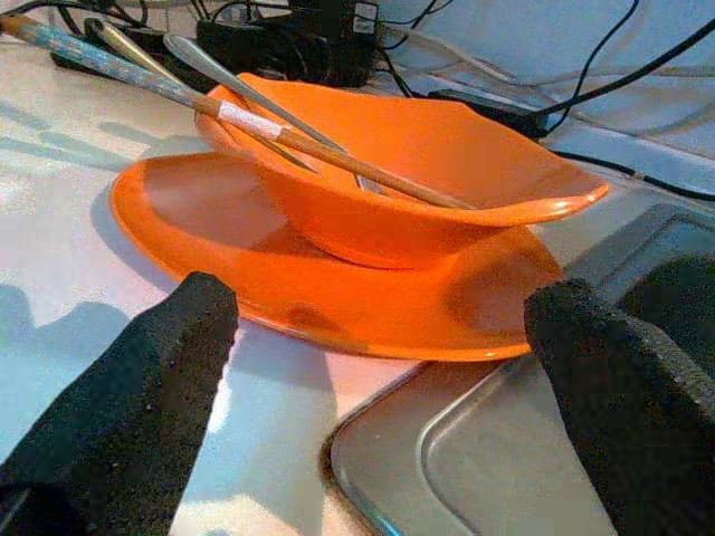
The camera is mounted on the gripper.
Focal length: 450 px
Q: Camera distance of point [220, 140]?
a) 36.3 cm b) 16.6 cm
A: b)
Q: point [22, 198] vs point [106, 363], which is further away
a) point [22, 198] b) point [106, 363]
A: a)
Q: Is point [694, 151] nearer to the point the photo was taken from than point [293, 125]?
a) No b) Yes
A: a)
Q: Say which is more distant from the camera: point [22, 34] or point [504, 478].
a) point [22, 34] b) point [504, 478]
A: a)
Q: Using depth, how far is point [106, 363] from point [22, 34]?
a) 16.9 cm b) 77.2 cm c) 46.5 cm d) 28.1 cm
A: a)
